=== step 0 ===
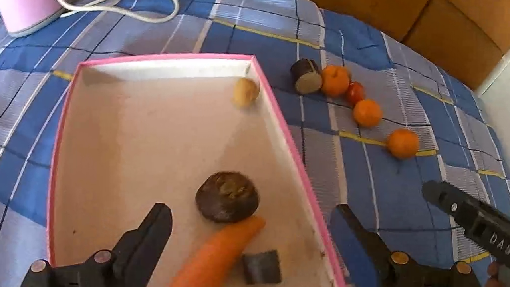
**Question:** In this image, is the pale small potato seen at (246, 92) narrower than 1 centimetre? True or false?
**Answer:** false

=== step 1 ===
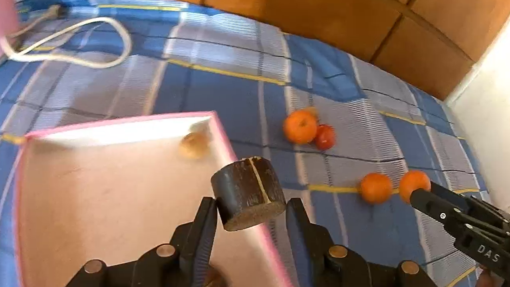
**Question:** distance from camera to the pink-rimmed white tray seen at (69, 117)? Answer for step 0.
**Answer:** 16 centimetres

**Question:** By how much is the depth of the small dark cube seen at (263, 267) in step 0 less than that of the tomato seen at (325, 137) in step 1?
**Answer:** 14 centimetres

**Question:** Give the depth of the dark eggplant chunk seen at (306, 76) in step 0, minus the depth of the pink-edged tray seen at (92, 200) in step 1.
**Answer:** 9 centimetres

